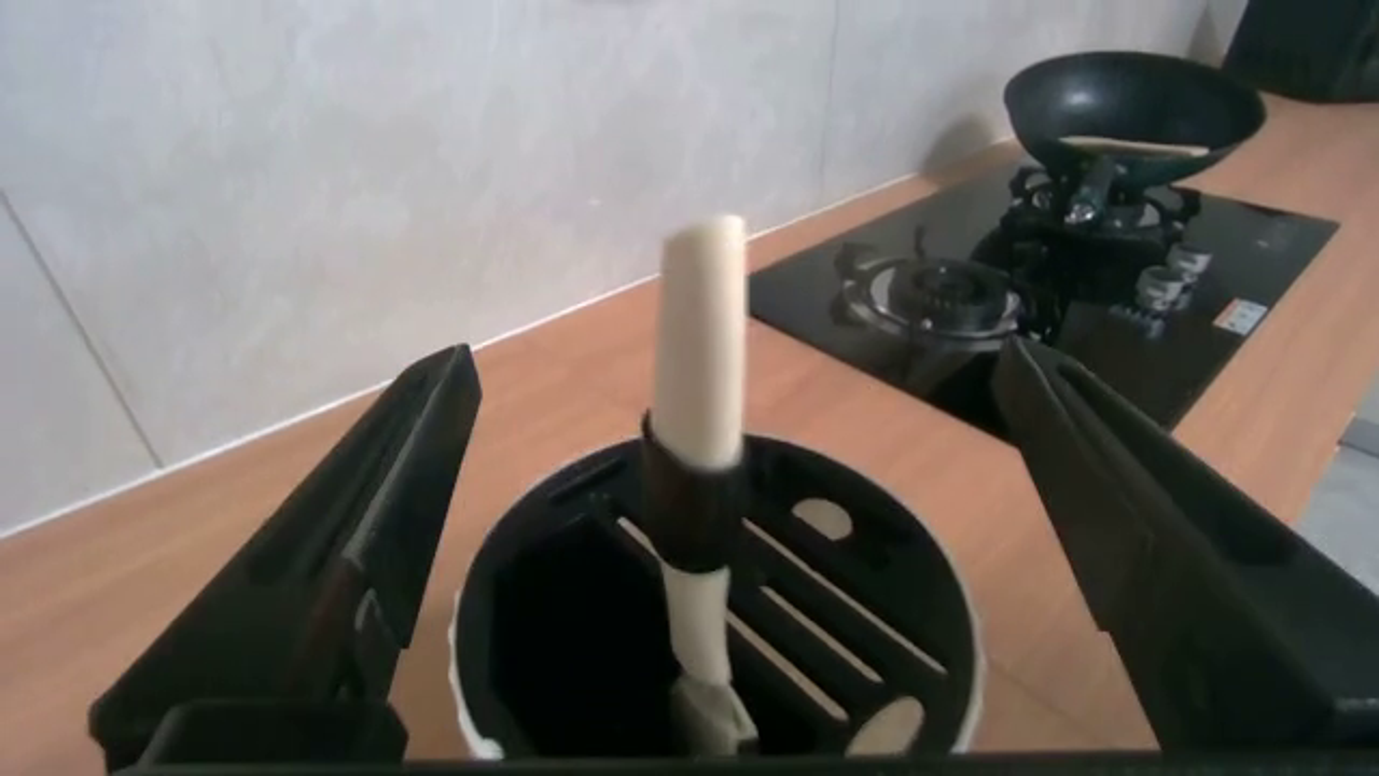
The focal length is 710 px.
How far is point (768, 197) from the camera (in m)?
0.82
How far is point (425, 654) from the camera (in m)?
0.38
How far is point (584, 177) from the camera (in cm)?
66.2
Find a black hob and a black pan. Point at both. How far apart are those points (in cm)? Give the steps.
Black hob: pixel (1143, 292), depth ~ 63.4 cm
Black pan: pixel (1127, 95), depth ~ 88.1 cm
Gap in the image plane ~ 31.9 cm
Depth gap = 88.1 - 63.4 = 24.7 cm
Distance = sqrt(gap in the image plane**2 + depth gap**2) = sqrt(31.9**2 + 24.7**2) = 40.3 cm
